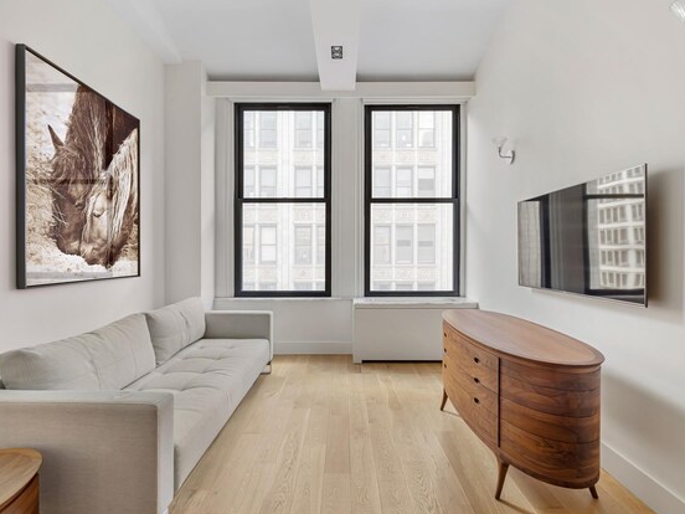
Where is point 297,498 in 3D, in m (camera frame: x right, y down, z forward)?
(-0.21, 1.14, 1.94)

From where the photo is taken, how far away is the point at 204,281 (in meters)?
4.17

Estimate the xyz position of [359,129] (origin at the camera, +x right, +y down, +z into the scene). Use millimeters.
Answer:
(190, -1426, 4561)

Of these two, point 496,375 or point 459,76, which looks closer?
point 496,375

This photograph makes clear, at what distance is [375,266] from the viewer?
15.4 ft

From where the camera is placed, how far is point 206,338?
369 cm

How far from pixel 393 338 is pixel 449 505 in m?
2.34

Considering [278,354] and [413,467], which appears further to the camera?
[278,354]

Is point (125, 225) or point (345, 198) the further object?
point (345, 198)

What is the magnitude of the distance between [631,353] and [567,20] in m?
2.01

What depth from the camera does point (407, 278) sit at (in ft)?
15.4

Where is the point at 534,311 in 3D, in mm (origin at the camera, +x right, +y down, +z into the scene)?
(1394, 392, 2930)

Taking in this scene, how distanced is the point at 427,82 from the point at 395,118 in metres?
0.53

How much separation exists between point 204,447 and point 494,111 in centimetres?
354

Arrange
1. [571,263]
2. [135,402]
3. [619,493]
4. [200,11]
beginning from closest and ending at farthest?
[135,402] → [619,493] → [571,263] → [200,11]

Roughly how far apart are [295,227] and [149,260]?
158cm

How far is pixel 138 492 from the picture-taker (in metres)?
1.56

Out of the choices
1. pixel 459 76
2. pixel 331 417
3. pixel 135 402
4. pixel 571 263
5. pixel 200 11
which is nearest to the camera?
pixel 135 402

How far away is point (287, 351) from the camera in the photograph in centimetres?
455

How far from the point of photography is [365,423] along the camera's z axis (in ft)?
9.09

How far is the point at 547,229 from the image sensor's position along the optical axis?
8.63ft

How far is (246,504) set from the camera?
1.89 m

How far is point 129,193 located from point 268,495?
2539 mm
